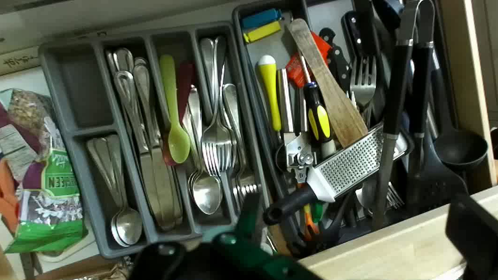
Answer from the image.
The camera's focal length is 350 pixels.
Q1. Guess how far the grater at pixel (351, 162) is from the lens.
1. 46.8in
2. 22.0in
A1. 2

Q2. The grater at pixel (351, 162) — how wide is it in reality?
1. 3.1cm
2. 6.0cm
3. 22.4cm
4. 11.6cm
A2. 2

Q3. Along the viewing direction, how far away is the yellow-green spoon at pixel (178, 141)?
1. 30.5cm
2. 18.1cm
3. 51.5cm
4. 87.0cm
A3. 3

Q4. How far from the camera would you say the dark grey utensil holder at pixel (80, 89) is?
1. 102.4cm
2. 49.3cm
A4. 2

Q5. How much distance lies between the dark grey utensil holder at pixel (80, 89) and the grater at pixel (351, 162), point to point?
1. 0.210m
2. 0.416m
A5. 2

